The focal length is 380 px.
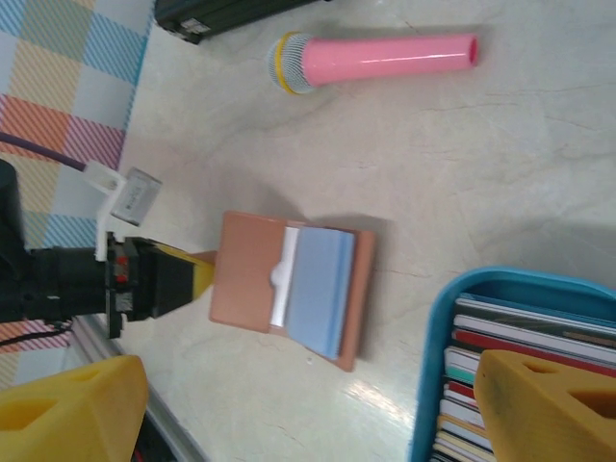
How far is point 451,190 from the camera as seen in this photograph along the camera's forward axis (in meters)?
0.256

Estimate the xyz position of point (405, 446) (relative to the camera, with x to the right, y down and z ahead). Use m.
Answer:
(0.070, 0.147, 0.257)

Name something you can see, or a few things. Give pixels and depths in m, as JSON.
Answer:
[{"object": "cards", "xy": [525, 332], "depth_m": 0.195}]

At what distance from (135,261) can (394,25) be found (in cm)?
27.7

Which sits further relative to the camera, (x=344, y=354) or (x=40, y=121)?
(x=40, y=121)

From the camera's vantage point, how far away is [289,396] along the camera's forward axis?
1.092ft

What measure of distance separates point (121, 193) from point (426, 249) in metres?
0.231

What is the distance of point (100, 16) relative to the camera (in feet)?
2.082

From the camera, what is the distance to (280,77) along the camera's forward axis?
324mm

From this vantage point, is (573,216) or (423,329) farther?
(423,329)

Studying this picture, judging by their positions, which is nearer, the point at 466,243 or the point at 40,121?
the point at 466,243

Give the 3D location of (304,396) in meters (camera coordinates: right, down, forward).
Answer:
(0.001, 0.140, 0.322)

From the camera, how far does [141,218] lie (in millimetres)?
303

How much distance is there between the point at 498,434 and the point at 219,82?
0.472m

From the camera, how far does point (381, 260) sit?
287 mm

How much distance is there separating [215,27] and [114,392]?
18.25 inches

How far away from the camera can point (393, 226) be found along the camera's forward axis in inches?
11.17

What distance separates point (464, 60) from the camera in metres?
0.244
